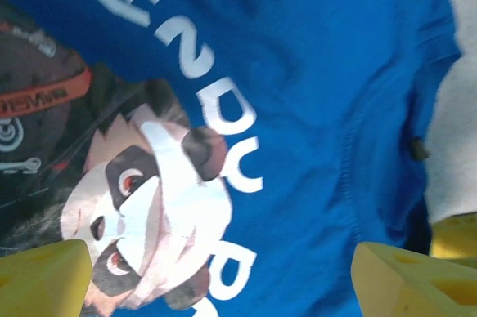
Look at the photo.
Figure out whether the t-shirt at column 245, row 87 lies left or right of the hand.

My answer: right.

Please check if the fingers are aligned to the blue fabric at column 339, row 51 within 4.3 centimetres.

Nope.

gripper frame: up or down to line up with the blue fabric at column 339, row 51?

Move the gripper up.

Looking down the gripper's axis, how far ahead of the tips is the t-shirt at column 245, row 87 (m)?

About 0.089 metres along the axis.

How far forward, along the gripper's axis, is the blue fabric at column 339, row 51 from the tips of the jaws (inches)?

It's 5.4 inches.

